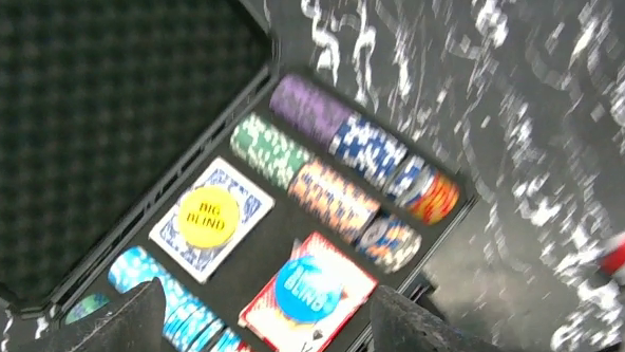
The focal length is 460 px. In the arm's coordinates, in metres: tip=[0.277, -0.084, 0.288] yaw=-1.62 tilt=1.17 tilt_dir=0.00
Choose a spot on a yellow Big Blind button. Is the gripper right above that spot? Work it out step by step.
Yellow Big Blind button: pixel (209, 207)
Going straight down, the gripper lands at: (294, 339)
Gap right in the picture ≈ -0.067 m
Gap up in the picture ≈ 0.104 m
Picture right, in the arm's axes = (cos(yaw), sin(yaw)) = (cos(-1.62), sin(-1.62)) = (-0.049, -0.999)
Picture up, in the arm's axes = (-sin(yaw), cos(yaw)) = (0.999, -0.049)
Move = gap right × picture right + gap up × picture up = -0.067 × (-0.049, -0.999) + 0.104 × (0.999, -0.049) = (0.107, 0.062) m
Goal = tip + move = (0.277, -0.084) + (0.107, 0.062) = (0.384, -0.022) m
Length of the move = √(0.107² + 0.062²) = 0.124 m
Lined up (within 0.02 m)? 0.124 ≥ 0.02, so no
